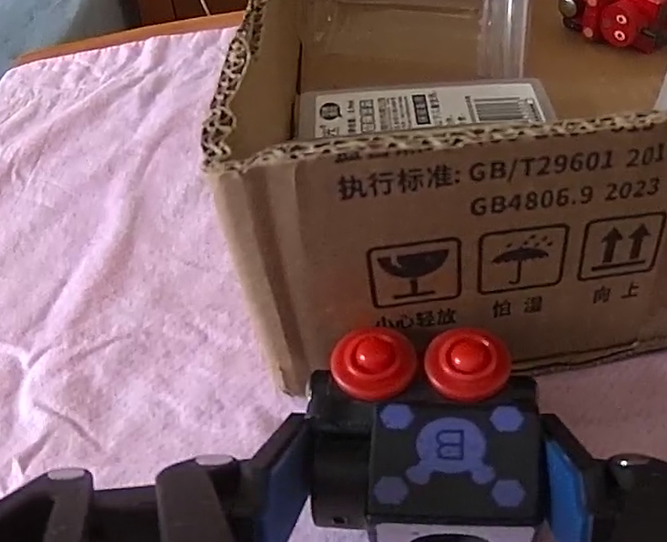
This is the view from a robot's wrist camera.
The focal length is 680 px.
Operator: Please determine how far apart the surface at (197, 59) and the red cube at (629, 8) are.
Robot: 21.5 centimeters
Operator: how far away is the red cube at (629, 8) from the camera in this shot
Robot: 26.6 centimeters
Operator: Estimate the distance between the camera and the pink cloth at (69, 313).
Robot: 21.3 centimeters
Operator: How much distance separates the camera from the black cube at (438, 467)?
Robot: 12.7 centimeters
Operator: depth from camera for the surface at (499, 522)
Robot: 11.9 centimeters
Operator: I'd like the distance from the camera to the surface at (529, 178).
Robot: 13.1 centimeters
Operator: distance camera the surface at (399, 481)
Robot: 12.7 centimeters
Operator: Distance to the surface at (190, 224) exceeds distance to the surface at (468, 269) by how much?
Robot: 9.3 centimeters
